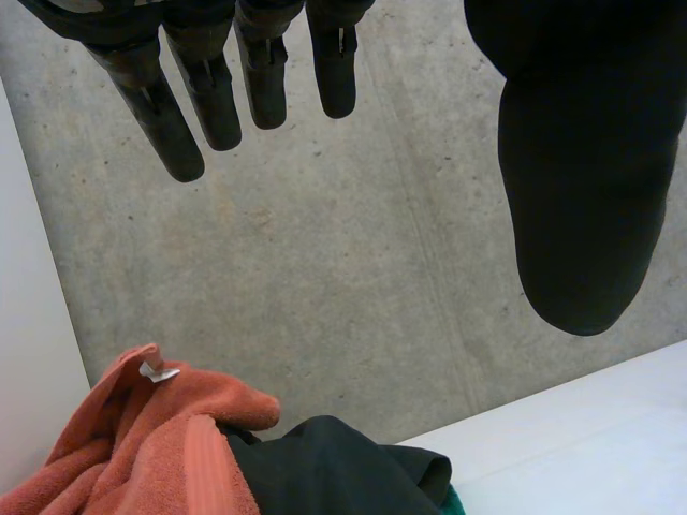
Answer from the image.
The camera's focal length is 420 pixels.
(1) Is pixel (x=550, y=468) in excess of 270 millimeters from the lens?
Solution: yes
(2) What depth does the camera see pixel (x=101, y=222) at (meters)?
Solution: Pixel (x=101, y=222) sits about 0.648 meters away.
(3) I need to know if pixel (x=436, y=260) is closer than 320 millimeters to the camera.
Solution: no
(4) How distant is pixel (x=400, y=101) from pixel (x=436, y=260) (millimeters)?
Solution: Approximately 274 millimeters.
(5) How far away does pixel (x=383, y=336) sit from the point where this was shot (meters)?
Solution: Close to 0.690 meters.
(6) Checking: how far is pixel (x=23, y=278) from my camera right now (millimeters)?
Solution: Around 542 millimeters.
